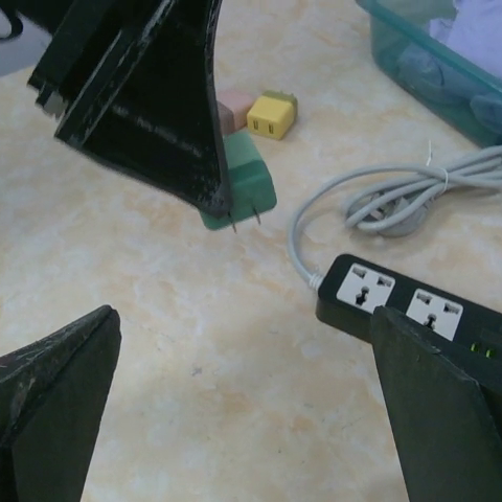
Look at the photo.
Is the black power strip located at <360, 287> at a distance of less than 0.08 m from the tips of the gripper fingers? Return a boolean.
False
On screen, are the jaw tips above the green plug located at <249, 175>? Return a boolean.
False
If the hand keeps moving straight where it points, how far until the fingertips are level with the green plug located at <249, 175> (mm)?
Around 97 mm
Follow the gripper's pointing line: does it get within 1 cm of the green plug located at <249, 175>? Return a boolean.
False
